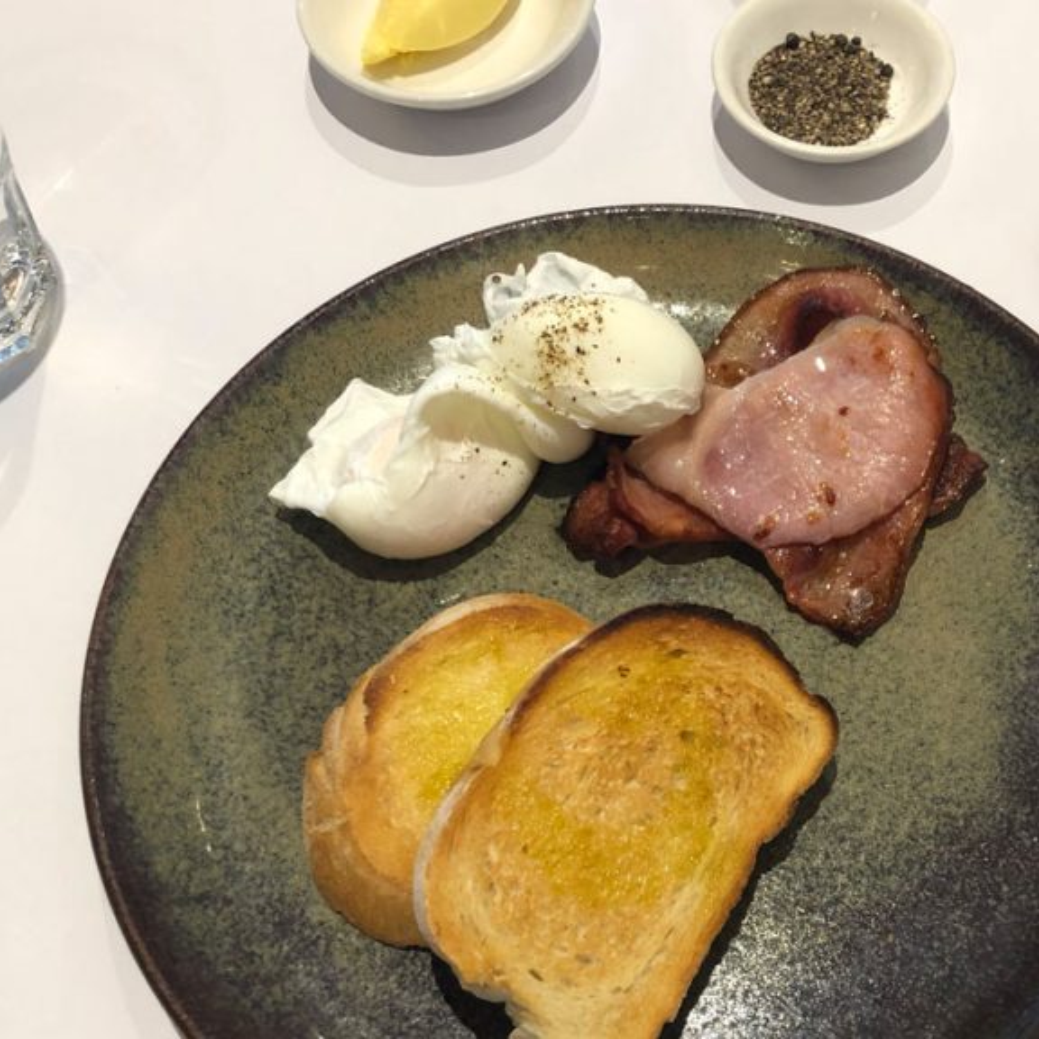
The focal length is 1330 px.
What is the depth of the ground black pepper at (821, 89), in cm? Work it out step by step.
Edges: (747, 89), (891, 89)
Real size ≈ 4.6 cm
Apparent size = 891 − 747 = 144 px
Depth = focal length × real size ÷ apparent size = 1330 × 4.6 ÷ 144 = 42.5 cm
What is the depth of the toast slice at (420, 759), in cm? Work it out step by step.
Edges: (524, 593), (349, 924)
Real size ≈ 8.8 cm
Apparent size = √((524 − 349)² + (924 − 593)²) = 374 px
Depth = focal length × real size ÷ apparent size = 1330 × 8.8 ÷ 374 = 31.3 cm
